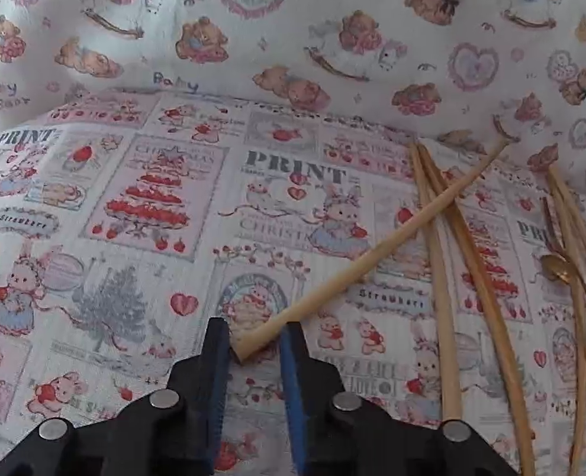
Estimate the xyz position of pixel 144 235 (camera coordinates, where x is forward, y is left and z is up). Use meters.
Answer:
(0.148, 0.064, 0.001)

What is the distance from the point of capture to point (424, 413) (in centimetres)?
12.6

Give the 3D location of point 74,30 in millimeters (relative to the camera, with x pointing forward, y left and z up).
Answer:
(162, 126, 126)

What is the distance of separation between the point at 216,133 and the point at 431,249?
13.1 cm

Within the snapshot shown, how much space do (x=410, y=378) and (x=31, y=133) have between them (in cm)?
24.8

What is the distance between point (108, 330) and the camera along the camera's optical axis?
0.395 feet

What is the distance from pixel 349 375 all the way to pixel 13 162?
211mm

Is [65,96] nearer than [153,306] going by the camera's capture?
No

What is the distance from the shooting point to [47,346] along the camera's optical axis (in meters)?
0.11

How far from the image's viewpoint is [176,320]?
0.424 ft

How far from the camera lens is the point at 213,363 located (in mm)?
91

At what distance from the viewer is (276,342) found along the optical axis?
133 millimetres

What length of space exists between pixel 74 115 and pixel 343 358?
0.20 m

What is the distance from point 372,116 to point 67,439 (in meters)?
0.22

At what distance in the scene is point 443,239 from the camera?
182 millimetres

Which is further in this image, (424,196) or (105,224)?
(424,196)

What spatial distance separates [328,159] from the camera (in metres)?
0.20

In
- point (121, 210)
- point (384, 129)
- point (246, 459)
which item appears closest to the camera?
point (246, 459)

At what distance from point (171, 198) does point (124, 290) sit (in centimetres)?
5.1

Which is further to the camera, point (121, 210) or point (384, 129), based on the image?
point (384, 129)

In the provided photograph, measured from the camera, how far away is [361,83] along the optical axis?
0.20 meters

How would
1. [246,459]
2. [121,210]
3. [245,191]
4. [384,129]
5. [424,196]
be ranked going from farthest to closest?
1. [384,129]
2. [424,196]
3. [245,191]
4. [121,210]
5. [246,459]

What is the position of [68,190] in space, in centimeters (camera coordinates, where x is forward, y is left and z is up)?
(15.3, 10.9, 2.4)
